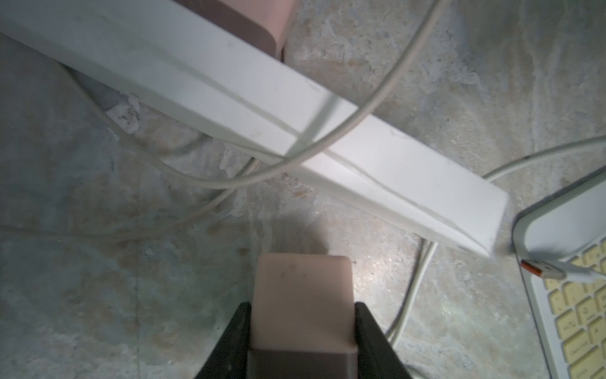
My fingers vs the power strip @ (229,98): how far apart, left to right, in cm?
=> 2.0cm to the left
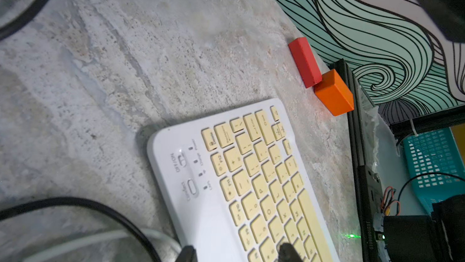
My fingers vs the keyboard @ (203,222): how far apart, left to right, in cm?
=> 2.0cm to the left
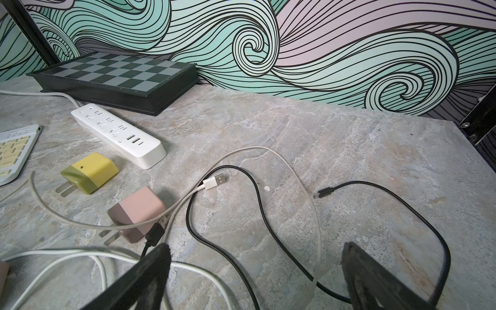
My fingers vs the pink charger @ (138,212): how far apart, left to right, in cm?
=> 12.6cm to the left
